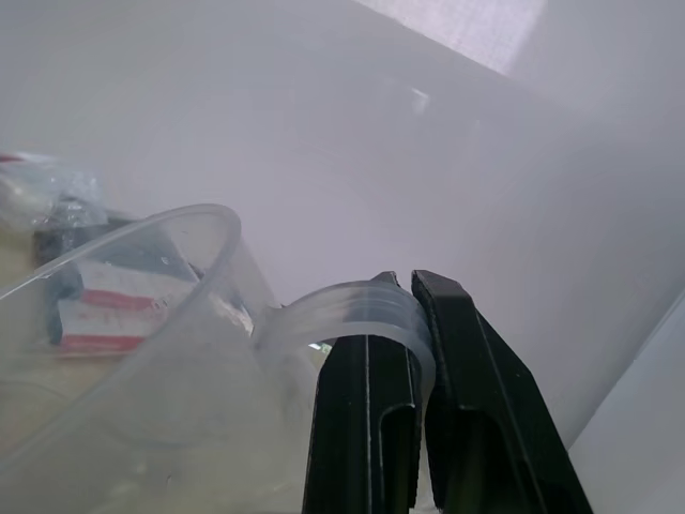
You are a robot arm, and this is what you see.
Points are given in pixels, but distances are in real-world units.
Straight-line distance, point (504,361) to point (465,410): 0.013 m.
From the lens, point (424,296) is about 0.078 m away.
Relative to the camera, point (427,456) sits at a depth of 0.073 m.
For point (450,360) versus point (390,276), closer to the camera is point (450,360).
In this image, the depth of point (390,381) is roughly 0.062 m.
